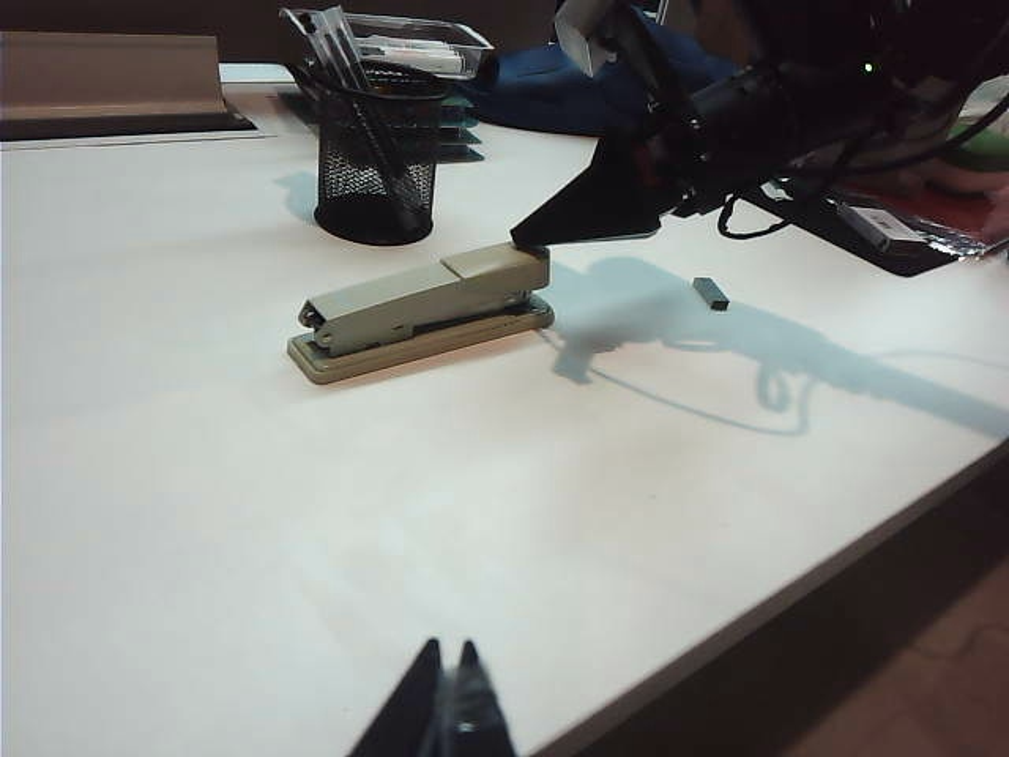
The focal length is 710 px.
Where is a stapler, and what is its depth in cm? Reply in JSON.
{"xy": [470, 298], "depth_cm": 39.9}
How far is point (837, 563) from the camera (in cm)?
32.2
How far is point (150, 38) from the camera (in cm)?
62.0
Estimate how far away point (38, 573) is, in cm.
24.8
